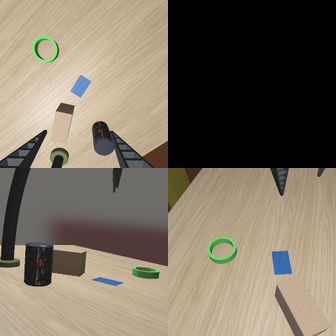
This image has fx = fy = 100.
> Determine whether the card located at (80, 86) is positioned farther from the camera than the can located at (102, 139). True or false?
True.
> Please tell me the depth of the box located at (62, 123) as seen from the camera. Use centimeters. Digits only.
35.7
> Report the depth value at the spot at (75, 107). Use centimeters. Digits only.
42.8
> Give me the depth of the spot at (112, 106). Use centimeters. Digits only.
42.5
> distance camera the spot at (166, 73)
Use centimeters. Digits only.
39.2
